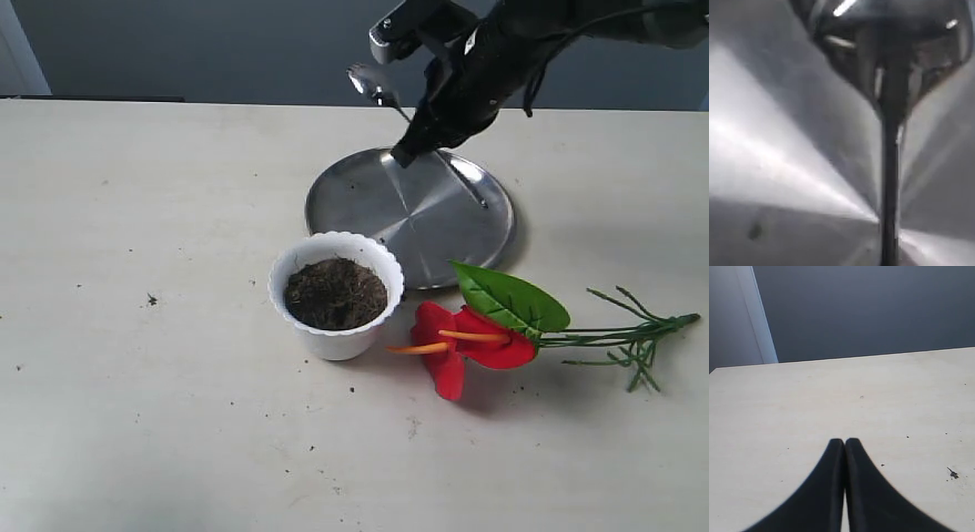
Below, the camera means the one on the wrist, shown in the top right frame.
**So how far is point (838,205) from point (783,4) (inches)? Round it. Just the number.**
4

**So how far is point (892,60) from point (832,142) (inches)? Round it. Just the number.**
6

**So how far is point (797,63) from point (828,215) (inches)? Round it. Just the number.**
3

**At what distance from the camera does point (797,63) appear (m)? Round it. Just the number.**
0.26

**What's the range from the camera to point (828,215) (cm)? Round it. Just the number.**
25

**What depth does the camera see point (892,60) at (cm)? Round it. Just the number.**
11

